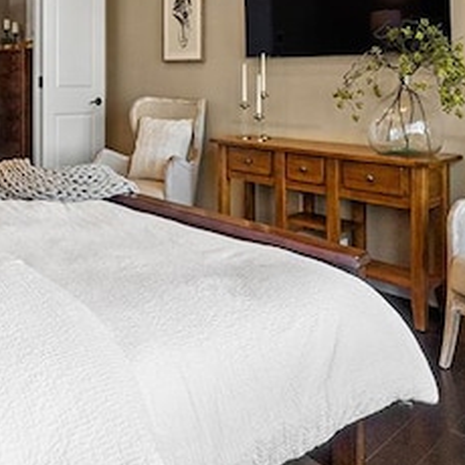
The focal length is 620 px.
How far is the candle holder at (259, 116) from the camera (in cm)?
412.3
